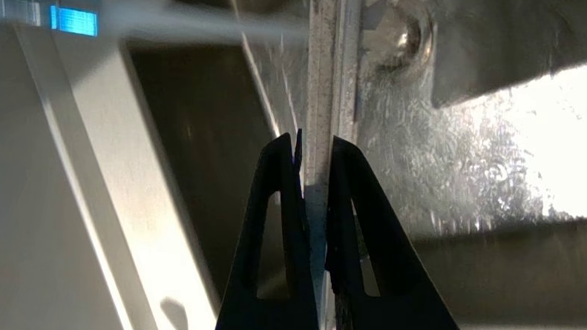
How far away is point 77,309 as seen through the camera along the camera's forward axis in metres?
0.701

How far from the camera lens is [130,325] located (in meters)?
0.722

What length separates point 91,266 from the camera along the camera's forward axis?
0.729 meters

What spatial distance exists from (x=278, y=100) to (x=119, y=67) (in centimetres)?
24.8

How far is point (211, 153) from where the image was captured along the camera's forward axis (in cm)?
72.2

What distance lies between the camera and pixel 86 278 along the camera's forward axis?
721 mm

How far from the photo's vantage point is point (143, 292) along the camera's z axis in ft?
2.318

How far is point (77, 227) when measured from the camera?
724mm

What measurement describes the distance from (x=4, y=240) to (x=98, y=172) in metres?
0.160

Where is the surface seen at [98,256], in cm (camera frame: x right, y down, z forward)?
(-31.0, 14.5, 73.4)

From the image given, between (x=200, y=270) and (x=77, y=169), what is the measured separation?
0.257 m

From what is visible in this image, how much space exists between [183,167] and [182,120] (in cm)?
7.2

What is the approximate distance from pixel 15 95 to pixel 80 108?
106 mm

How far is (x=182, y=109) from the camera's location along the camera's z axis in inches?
27.49

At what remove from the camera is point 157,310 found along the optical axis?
0.710 meters

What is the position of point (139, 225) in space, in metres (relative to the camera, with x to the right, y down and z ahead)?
(-0.226, 0.089, 0.680)

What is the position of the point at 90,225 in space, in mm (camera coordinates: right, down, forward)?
(-321, 96, 729)

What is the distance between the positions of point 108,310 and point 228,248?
0.757 ft
